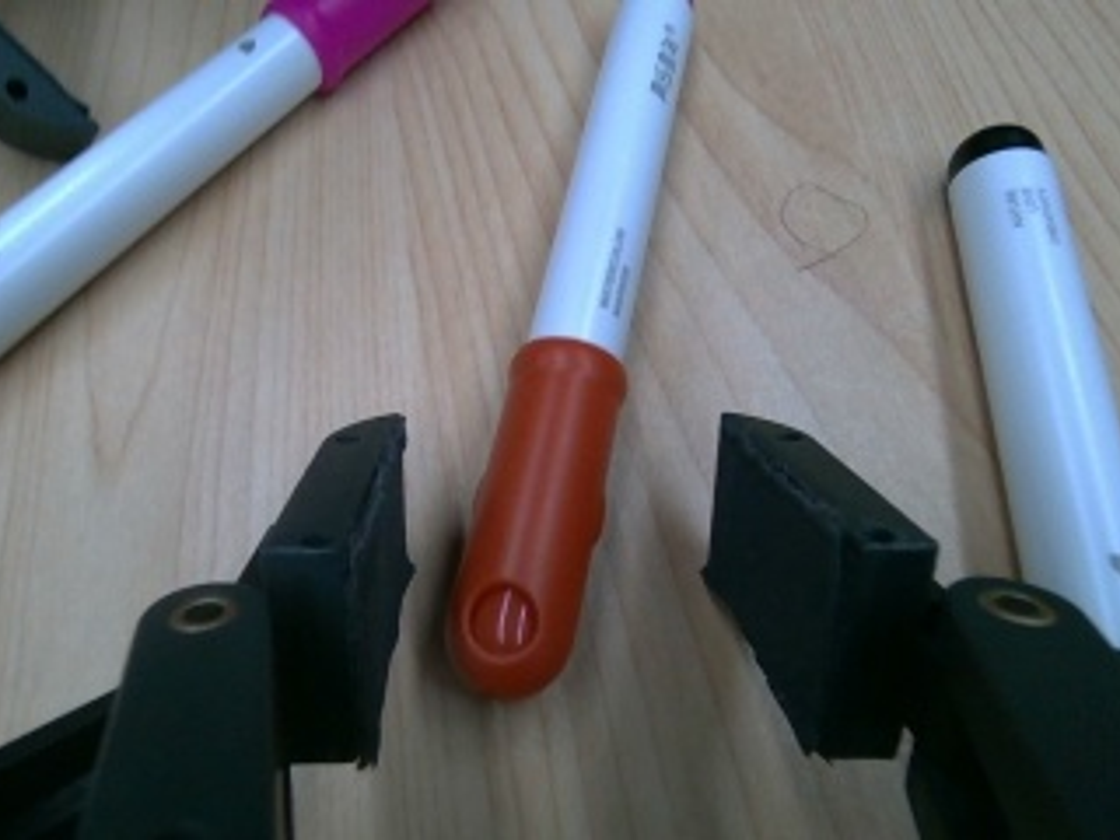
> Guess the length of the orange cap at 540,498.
approximately 0.05 meters
